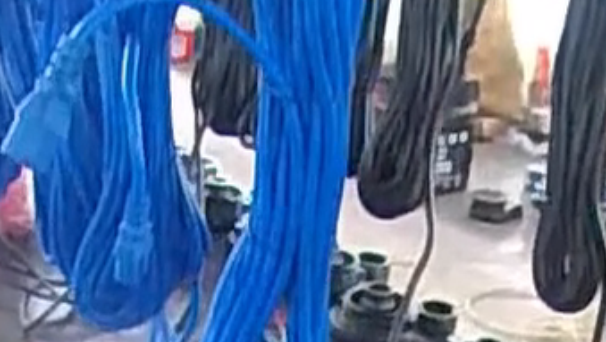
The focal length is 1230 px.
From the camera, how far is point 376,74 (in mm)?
1227

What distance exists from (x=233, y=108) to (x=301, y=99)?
60.8 centimetres

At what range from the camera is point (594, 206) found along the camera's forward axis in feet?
3.238

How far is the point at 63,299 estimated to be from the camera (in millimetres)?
1583

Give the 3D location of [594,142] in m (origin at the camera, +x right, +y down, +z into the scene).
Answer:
(0.235, -0.023, 0.988)

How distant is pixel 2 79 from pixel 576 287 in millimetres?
513

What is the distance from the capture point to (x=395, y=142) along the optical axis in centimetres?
112.0

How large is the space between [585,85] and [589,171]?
0.246ft

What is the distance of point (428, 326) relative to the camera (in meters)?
1.566

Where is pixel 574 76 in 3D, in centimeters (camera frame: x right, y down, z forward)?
(21.3, -7.4, 96.1)

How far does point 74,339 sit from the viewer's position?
5.074ft

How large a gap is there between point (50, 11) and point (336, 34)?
32.2 cm

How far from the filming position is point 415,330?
1.550 metres

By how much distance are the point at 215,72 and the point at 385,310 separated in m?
0.506

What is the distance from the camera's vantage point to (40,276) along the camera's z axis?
1593mm

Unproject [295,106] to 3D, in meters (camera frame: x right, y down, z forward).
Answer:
(-0.004, -0.035, 0.675)

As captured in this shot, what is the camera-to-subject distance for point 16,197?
1702 millimetres
